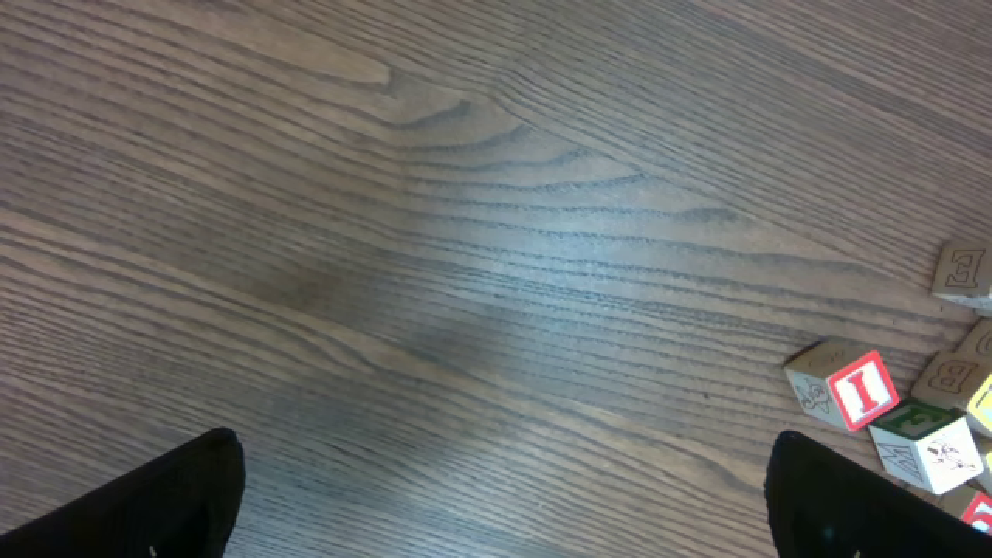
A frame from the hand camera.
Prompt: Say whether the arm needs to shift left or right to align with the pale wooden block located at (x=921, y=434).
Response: Right

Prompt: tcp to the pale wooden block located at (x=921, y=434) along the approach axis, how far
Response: About 0.116m

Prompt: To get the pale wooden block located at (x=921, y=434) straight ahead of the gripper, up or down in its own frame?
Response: Down

